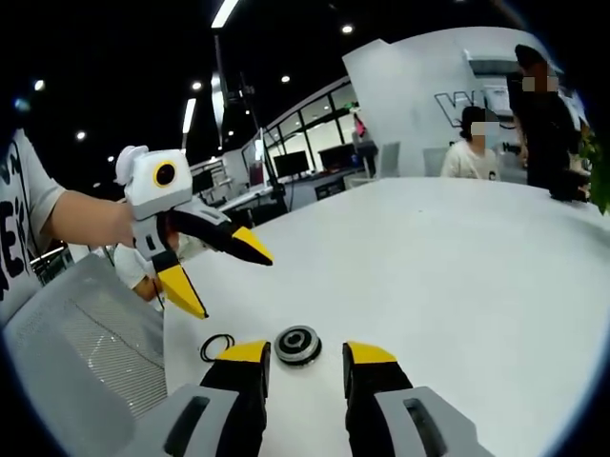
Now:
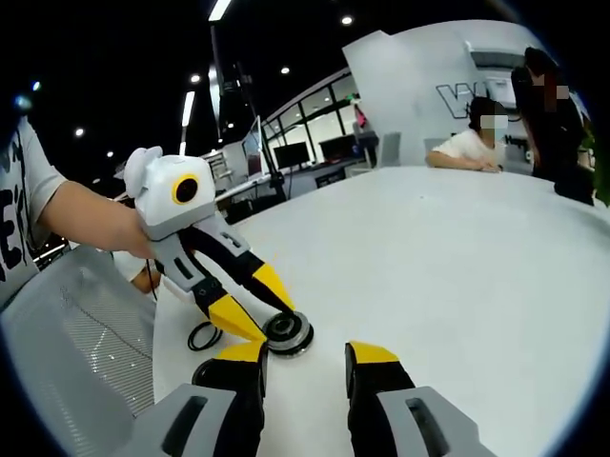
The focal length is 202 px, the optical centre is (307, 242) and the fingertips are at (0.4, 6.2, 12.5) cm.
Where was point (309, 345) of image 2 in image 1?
[318, 357]
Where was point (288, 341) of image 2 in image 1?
[299, 353]
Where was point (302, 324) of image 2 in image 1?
[312, 337]
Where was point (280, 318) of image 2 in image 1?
[292, 332]
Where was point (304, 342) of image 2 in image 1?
[313, 354]
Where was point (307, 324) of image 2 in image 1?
[316, 337]
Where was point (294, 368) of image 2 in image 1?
[304, 378]
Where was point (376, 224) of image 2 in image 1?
[376, 238]
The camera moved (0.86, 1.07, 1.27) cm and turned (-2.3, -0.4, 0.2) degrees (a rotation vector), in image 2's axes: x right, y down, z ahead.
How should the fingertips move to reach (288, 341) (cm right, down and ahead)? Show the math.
Same point in image 1: (299, 353)
Lens distortion: significant, but it mostly cancels in the depth
With the camera's turn undone = (299, 353) rotated by (2.3, 0.4, -0.2) degrees = (301, 343)
Parallax in x = 301 - 288 = 13 px
Pixels from centre = 301 - 307 = -6 px
Depth = (focal length * move right - pixels from centre * move ahead) / parallax = (202 * 0.86 - (-6) * 1.27) / 13 = (173.72 - (-7.62)) / 13 = 181.34 / 13 = 13.9 cm
Right of the camera: about -1.4 cm
Down from the camera: about 7.4 cm
From the fingertips = (right, down, depth) - fingertips = (-1.4, 7.4, 13.9) - (0.4, 6.2, 12.5) = (-1.8, 1.2, 1.4) cm
Would the fingertips close on that exact spot? maybe
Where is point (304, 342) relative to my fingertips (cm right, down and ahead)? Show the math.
Same point in image 1: (313, 354)
Lens distortion: significant, but it mostly cancels in the depth
With the camera's turn undone = (313, 354) rotated by (2.3, 0.4, -0.2) degrees = (315, 344)
Parallax in x = 315 - 304 = 11 px
Pixels from centre = 315 - 307 = 8 px
Depth = (focal length * move right - pixels from centre * move ahead) / parallax = (202 * 0.86 - 8 * 1.27) / 11 = (173.72 - 10.16) / 11 = 163.56 / 11 = 14.9 cm
Right of the camera: about -0.2 cm
Down from the camera: about 8.1 cm
From the fingertips = (right, down, depth) - fingertips = (-0.2, 8.1, 14.9) - (0.4, 6.2, 12.5) = (-0.6, 1.9, 2.4) cm
Would the fingertips close on that exact spot? no
